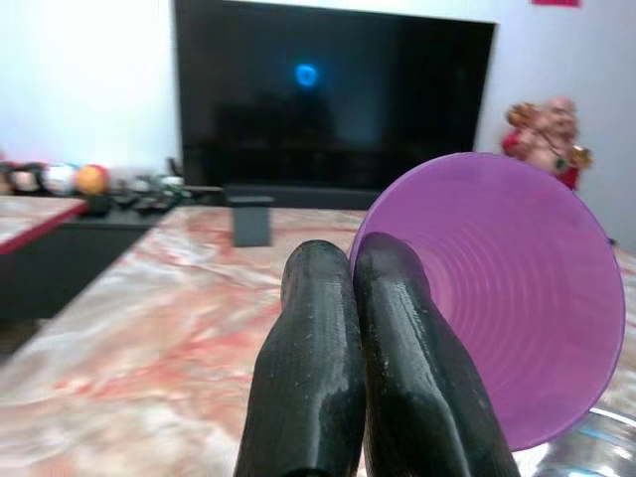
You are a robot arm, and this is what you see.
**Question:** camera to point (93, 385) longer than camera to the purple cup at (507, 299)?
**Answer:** Yes

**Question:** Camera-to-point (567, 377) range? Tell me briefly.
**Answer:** Close to 10.7 centimetres.

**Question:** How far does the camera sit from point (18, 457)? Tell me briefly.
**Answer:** About 27.9 centimetres from the camera.

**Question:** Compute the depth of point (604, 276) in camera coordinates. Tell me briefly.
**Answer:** 10.6 centimetres from the camera.

